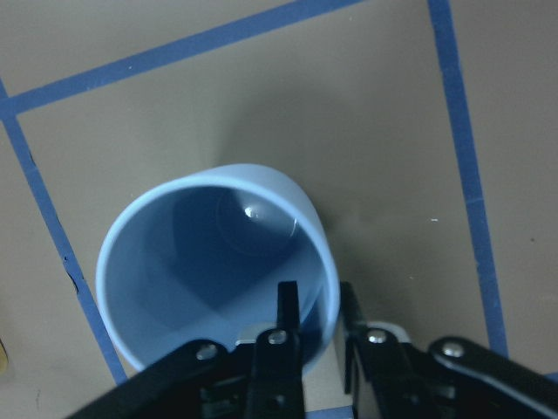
depth check: the spot at pixel (410, 257) beyond the spot at pixel (5, 303)? Answer yes or no.

No

How far from the camera would you say the spot at pixel (414, 264) is? No need to be exact.

Its depth is about 230 millimetres.

The spot at pixel (212, 220) is how far from the camera? No need to be exact.

Close to 225 millimetres.

distance camera the spot at pixel (505, 155)
No need to be exact.

The camera is 209 millimetres from the spot at pixel (505, 155).

Report the depth value at the spot at pixel (448, 256). No need to be exact.

Looks like 226 millimetres.

Let me know the depth of the spot at pixel (357, 151). No need to be exact.

215 millimetres, roughly.

how far the spot at pixel (357, 151) from the spot at pixel (505, 155)
No need to be exact.

About 75 millimetres apart.

How much is the distance from the spot at pixel (410, 257) to the spot at pixel (448, 256)? No need to be exact.

~21 millimetres

